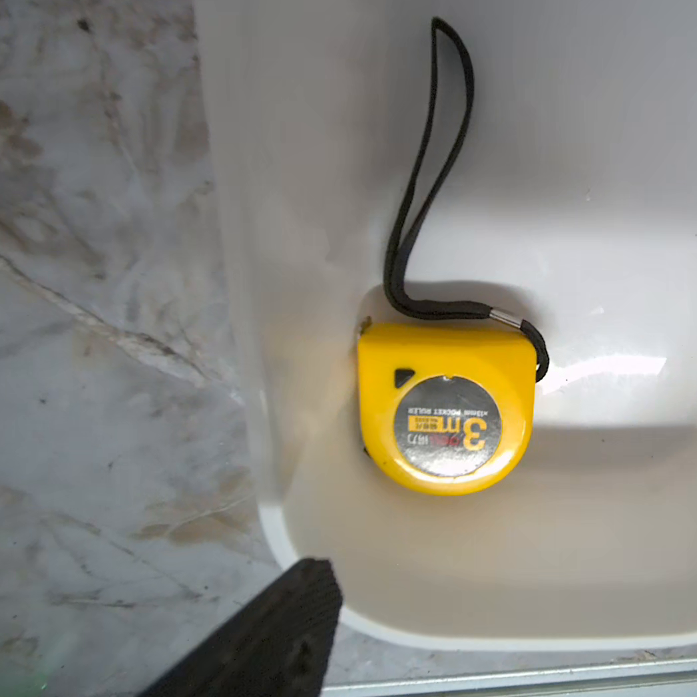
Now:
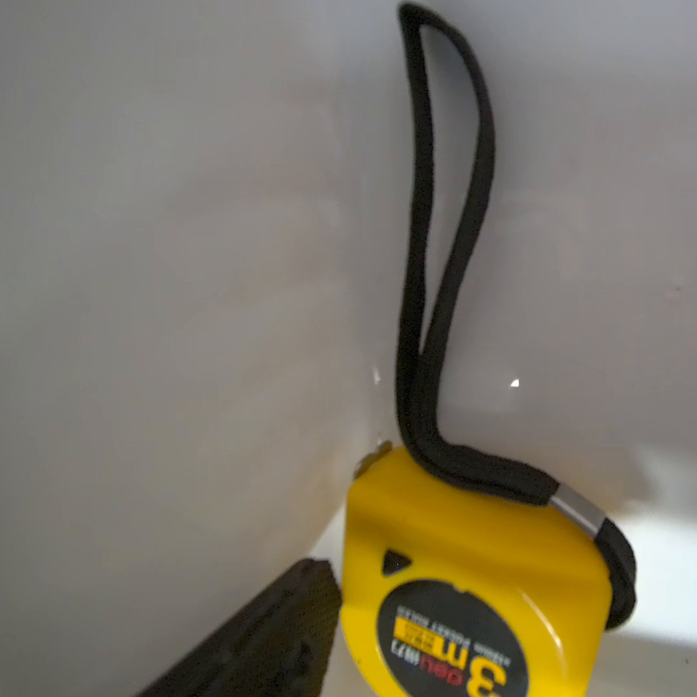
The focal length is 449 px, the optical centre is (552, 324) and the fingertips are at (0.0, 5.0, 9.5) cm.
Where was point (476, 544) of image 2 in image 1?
[453, 347]
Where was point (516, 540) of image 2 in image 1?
[476, 339]
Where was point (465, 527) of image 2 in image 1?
[445, 338]
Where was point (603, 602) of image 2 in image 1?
[532, 363]
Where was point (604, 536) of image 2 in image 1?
[525, 327]
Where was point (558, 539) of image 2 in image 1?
[499, 334]
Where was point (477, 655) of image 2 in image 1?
[467, 417]
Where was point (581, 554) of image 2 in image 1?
[515, 337]
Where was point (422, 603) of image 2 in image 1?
[425, 399]
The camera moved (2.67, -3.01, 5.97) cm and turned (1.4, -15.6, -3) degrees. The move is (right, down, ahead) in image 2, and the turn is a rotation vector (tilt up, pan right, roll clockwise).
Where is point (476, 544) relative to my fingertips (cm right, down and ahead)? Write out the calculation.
In image 1: (453, 347)
Lens distortion: small
With the camera's turn undone = (453, 347) rotated by (-1.4, 15.6, 3) degrees = (575, 356)
Disparity in y = 356 - 544 = -188 px
Pixels from centre = 356 - 324 = 32 px
Depth = (focal length * move down - pixels from centre * move ahead) / disparity = (449 * (-3.01) - 32 * 5.97) / (-188) = (-1351.49 - 191.04) / (-188) = -1542.53 / (-188) = 8.2 cm
Right of the camera ~ -1.4 cm
Down from the camera ~ 3.7 cm
From the fingertips = (right, down, depth) - fingertips = (-1.4, 3.7, 8.2) - (0.0, 5.0, 9.5) = (-1.4, -1.3, -1.3) cm
Between the fingers? maybe
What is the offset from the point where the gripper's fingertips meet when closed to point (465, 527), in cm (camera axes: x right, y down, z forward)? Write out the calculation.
In image 1: (445, 338)
Lens distortion: small
With the camera's turn undone = (445, 338) rotated by (-1.4, 15.6, 3) degrees = (568, 346)
Disparity in y = 346 - 527 = -181 px
Pixels from centre = 346 - 324 = 22 px
Depth = (focal length * move down - pixels from centre * move ahead) / disparity = (449 * (-3.01) - 22 * 5.97) / (-181) = (-1351.49 - 131.34) / (-181) = -1482.83 / (-181) = 8.2 cm
Right of the camera ~ -1.6 cm
Down from the camera ~ 3.4 cm
From the fingertips = (right, down, depth) - fingertips = (-1.6, 3.4, 8.2) - (0.0, 5.0, 9.5) = (-1.6, -1.6, -1.3) cm
Between the fingers? no
